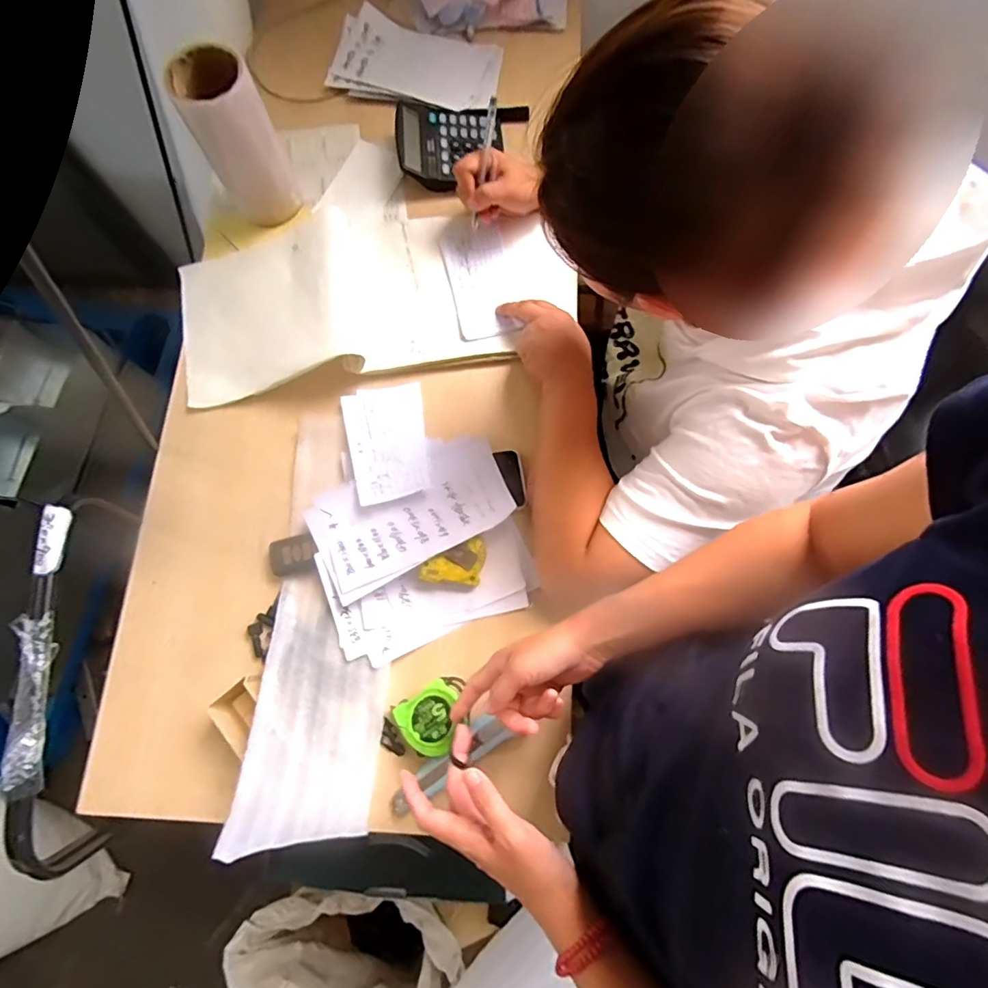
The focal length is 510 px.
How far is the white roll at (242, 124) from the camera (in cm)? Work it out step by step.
Opposite edges: (190, 47), (279, 224)
Real span ≈ 23.9 cm
Span in pixels = √((279 − 190)² + (224 − 47)²) = 198 px
Depth = focal length × real span / span in pixels = 510 × 23.9 / 198 = 61.6 cm
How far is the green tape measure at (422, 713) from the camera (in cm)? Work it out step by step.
Opposite edges: (436, 678), (436, 758)
Real span ≈ 8.0 cm
Span in pixels = 758 − 678 = 80 px
Depth = focal length × real span / span in pixels = 510 × 8.0 / 80 = 51.0 cm
